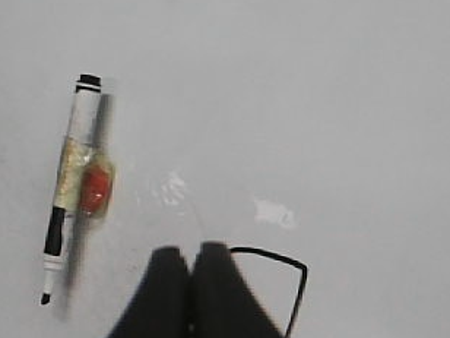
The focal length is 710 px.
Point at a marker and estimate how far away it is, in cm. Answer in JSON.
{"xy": [78, 142], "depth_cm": 42.2}
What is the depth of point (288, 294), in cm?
34.6
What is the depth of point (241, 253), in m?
0.37
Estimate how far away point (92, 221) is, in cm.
43.6
